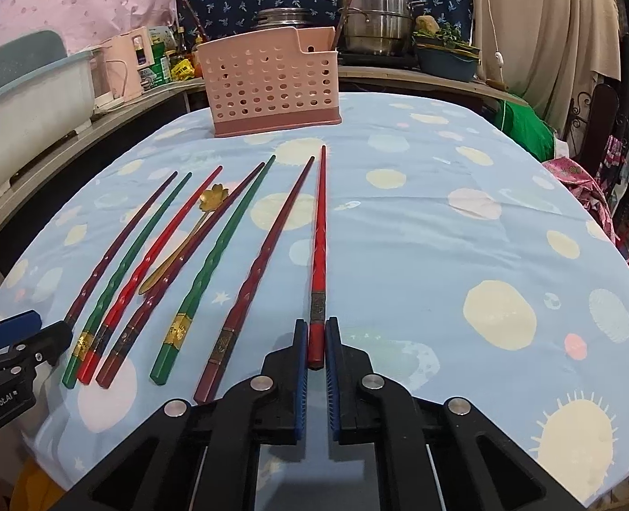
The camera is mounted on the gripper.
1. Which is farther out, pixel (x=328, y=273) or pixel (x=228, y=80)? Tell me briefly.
Between pixel (x=328, y=273) and pixel (x=228, y=80), the one lying at greater depth is pixel (x=228, y=80).
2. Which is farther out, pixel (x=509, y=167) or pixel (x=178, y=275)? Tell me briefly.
Between pixel (x=509, y=167) and pixel (x=178, y=275), the one lying at greater depth is pixel (x=509, y=167).
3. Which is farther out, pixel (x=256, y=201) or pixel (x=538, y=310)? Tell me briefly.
Between pixel (x=256, y=201) and pixel (x=538, y=310), the one lying at greater depth is pixel (x=256, y=201).
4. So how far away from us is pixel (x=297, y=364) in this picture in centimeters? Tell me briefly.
Looking through the camera, pixel (x=297, y=364) is about 8.5 cm away.
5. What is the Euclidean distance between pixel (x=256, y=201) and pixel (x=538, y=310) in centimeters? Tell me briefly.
Between pixel (x=256, y=201) and pixel (x=538, y=310), the distance is 21.7 cm.
